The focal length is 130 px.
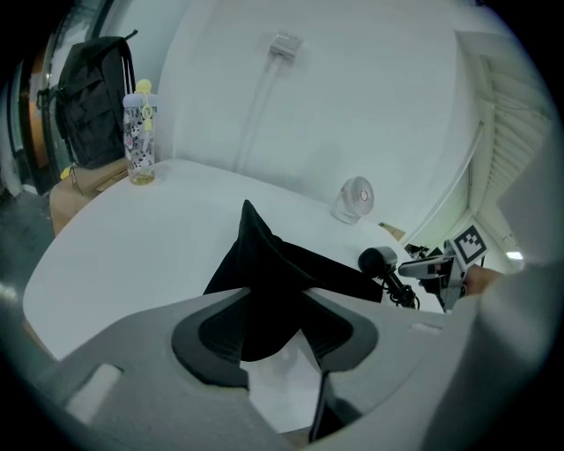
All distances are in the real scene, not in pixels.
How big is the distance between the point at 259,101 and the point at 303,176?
35.3 cm

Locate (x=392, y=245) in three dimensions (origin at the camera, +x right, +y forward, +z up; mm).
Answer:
(563, 537, -108)

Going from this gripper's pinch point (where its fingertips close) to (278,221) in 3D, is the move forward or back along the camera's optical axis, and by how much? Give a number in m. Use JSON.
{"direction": "forward", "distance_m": 0.232}

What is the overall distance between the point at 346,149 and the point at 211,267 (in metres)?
0.671

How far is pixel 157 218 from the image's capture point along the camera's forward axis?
0.207 metres

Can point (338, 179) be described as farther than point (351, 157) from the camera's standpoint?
Yes

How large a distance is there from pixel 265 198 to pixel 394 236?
144.8cm

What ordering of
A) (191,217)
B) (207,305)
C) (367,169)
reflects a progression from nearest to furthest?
(207,305)
(191,217)
(367,169)

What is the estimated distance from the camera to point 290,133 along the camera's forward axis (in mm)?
459

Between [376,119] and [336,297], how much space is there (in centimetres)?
75.8

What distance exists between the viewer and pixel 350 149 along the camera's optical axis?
0.524m

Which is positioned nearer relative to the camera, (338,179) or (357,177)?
(357,177)

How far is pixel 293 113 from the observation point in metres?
0.410

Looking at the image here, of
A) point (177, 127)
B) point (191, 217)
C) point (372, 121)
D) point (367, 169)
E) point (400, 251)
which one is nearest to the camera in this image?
point (191, 217)

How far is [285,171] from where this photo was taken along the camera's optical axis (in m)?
0.559

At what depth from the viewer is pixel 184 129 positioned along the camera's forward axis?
0.375m

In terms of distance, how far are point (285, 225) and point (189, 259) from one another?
0.742ft

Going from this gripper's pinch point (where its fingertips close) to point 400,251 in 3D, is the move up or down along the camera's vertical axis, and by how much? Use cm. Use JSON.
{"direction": "down", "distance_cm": 8.6}

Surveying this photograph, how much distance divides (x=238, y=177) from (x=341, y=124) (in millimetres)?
476

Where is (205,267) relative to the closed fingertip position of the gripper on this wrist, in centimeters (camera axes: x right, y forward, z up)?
(-11.8, 7.3, -1.3)

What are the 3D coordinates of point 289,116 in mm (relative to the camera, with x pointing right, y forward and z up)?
(41, 418, 398)

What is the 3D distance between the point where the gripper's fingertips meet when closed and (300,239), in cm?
21.5

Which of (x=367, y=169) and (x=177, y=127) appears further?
(x=367, y=169)

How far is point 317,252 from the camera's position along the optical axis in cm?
30.4

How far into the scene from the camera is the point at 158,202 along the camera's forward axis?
0.235m

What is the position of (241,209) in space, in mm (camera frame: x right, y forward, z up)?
(-94, 326, 36)

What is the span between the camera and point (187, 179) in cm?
34.2
